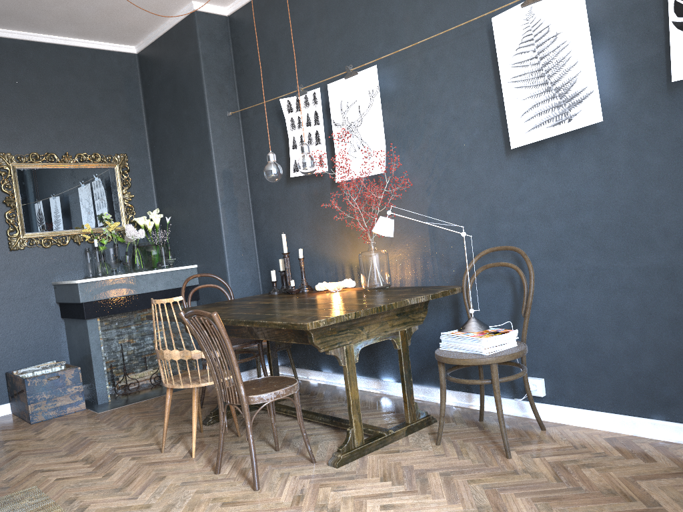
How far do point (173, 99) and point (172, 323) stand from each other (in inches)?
76.8

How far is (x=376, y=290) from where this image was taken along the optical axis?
11.4 ft

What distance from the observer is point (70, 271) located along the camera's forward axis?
4957 millimetres

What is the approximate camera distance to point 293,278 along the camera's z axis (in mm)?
4570

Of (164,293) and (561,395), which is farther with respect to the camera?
(164,293)

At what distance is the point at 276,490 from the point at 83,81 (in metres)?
4.09

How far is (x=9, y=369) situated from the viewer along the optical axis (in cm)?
463

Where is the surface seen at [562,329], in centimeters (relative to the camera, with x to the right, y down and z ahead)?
(111, 32, 296)

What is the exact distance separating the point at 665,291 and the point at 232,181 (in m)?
3.26

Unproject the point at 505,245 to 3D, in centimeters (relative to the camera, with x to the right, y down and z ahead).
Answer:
(87, -11, 315)

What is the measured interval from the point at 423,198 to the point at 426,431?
1335 millimetres

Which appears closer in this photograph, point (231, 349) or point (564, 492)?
point (564, 492)

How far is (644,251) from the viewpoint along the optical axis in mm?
2624

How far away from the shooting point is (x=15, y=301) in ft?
15.3

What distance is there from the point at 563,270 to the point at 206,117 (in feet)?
9.90

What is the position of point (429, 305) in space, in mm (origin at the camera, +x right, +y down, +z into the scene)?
(535, 244, 3581)

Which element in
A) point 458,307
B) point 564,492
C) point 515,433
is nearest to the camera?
point 564,492

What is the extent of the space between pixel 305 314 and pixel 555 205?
4.39 feet

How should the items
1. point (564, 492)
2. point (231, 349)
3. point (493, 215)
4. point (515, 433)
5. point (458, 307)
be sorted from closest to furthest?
point (564, 492), point (231, 349), point (515, 433), point (493, 215), point (458, 307)

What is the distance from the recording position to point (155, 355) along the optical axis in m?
5.37

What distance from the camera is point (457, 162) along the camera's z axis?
10.9 feet

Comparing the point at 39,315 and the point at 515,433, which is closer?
the point at 515,433

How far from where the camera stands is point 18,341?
4673 millimetres
